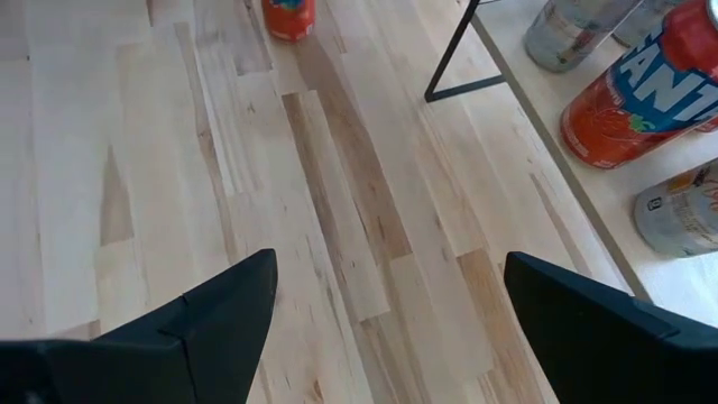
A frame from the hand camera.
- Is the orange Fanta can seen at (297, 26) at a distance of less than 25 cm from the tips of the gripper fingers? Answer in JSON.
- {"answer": false}
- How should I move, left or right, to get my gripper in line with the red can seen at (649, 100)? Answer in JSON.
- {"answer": "right"}
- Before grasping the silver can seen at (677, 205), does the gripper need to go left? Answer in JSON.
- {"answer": false}
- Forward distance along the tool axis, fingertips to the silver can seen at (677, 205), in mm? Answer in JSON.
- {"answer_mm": 132}
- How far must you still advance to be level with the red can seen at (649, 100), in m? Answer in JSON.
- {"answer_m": 0.131}
